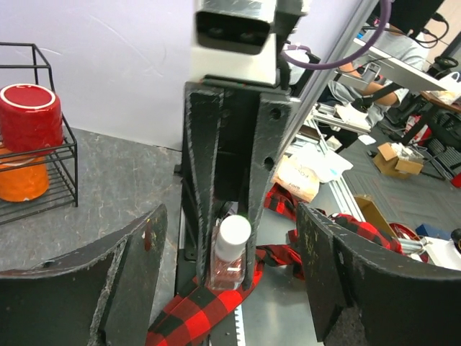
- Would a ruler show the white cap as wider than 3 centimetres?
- no
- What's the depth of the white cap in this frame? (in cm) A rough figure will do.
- About 14 centimetres.
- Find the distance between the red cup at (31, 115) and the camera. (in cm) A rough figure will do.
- It's roughly 42 centimetres from the lens.
